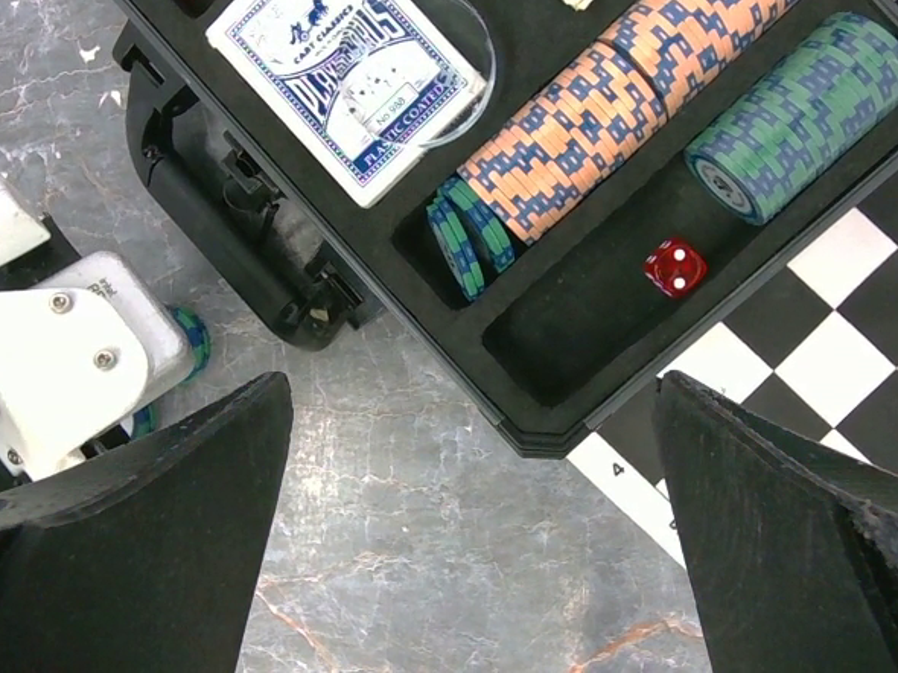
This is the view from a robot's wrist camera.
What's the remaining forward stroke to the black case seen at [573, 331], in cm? 8.3
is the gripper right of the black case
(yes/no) no
